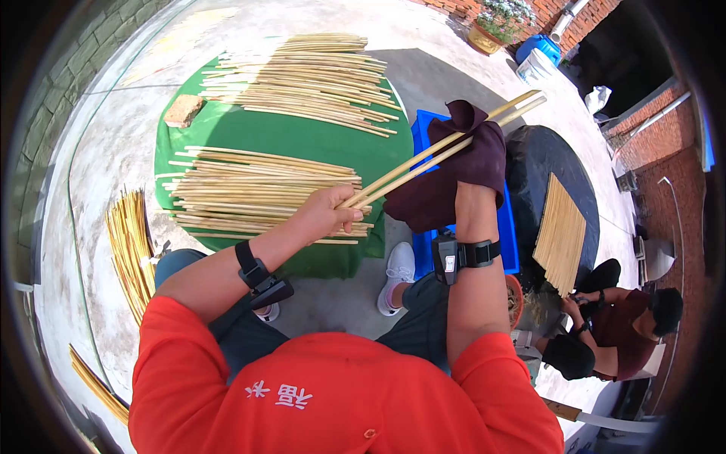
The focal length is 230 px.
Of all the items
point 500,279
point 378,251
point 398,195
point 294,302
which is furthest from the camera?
point 378,251

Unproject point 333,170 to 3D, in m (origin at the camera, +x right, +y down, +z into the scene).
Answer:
(-0.084, -0.145, 0.614)

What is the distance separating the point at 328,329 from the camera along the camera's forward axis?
2.350 feet

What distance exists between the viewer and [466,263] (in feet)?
0.997

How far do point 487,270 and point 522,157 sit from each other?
0.842 meters

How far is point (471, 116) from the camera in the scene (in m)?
0.259

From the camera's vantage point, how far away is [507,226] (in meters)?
0.814

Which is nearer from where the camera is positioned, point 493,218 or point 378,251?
point 493,218

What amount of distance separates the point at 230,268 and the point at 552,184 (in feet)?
3.928

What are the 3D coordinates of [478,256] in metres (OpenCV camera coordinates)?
(0.156, 0.044, 0.289)

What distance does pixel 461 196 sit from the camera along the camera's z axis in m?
0.315

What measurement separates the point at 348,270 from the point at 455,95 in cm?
112.7

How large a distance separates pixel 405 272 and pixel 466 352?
1.563 ft

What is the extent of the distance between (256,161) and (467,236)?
537 millimetres

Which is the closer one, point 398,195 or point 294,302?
point 398,195

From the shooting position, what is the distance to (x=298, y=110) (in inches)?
24.74

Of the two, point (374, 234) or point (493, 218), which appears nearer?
point (493, 218)

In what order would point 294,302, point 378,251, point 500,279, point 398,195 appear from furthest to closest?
1. point 378,251
2. point 294,302
3. point 398,195
4. point 500,279

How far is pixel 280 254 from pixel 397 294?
49.2 centimetres

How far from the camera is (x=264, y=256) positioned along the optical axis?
281 millimetres

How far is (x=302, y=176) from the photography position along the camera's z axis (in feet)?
1.899

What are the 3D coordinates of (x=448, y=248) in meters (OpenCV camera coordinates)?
(0.112, 0.032, 0.297)

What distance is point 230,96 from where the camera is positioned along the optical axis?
588 mm
